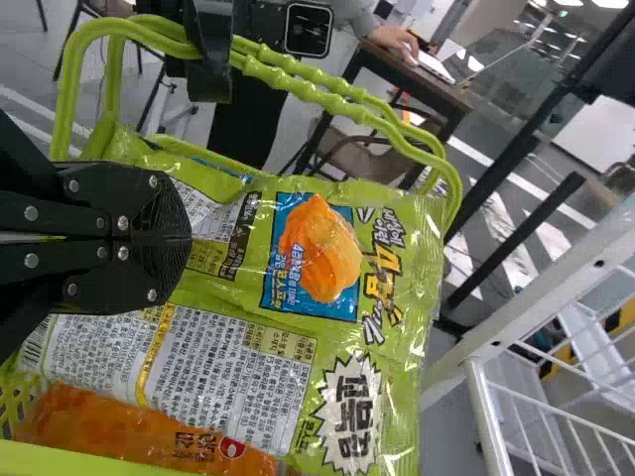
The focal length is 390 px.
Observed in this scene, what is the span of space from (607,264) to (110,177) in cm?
22.6

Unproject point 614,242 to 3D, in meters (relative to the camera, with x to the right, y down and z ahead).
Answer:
(0.144, 0.003, 0.191)

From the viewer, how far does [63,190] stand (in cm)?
10.5

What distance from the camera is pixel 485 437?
0.21 m

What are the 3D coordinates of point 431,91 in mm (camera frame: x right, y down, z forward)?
(283, -374, 1009)

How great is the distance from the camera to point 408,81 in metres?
1.01

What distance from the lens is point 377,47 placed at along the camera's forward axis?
39.98 inches

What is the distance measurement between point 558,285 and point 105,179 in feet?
0.71

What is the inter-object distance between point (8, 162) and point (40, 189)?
0.033 ft

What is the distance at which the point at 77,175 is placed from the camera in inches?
4.27

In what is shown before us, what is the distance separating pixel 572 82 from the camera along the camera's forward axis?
1.43 metres

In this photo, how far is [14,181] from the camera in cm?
9.8

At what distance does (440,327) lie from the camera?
1.93 metres

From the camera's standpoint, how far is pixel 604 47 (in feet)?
4.48

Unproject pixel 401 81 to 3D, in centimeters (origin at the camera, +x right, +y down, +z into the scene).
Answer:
(20.6, -40.1, 101.2)
